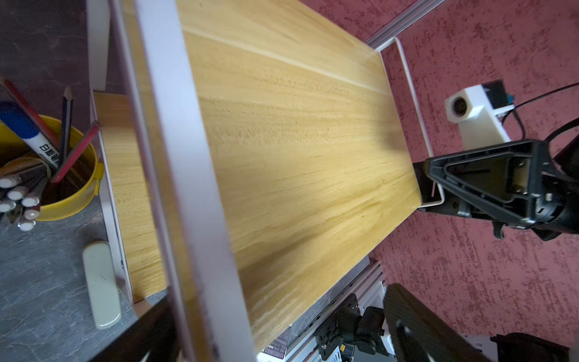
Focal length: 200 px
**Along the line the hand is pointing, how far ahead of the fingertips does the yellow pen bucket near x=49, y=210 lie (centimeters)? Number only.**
11.5

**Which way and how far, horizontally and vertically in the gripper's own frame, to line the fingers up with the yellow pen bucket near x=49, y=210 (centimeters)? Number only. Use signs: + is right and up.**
(-25.2, -3.6)

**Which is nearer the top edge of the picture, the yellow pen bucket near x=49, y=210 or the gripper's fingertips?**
the yellow pen bucket near x=49, y=210

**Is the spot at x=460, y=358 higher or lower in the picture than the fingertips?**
lower

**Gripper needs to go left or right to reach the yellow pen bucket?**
left

